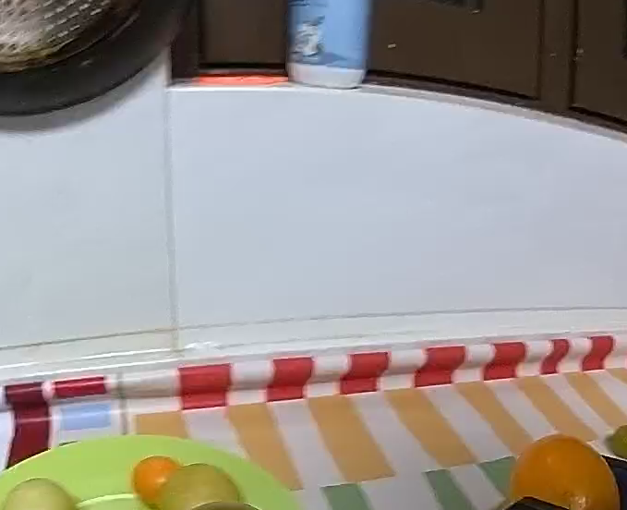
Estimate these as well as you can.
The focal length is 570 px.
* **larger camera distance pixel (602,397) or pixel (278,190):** Pixel (602,397).
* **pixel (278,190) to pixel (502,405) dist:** 269 mm.
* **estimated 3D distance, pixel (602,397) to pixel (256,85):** 433 mm.
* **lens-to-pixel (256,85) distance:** 405 mm.
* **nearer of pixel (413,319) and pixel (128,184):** Pixel (128,184).
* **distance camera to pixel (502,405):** 480 mm.
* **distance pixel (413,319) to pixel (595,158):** 252 mm.
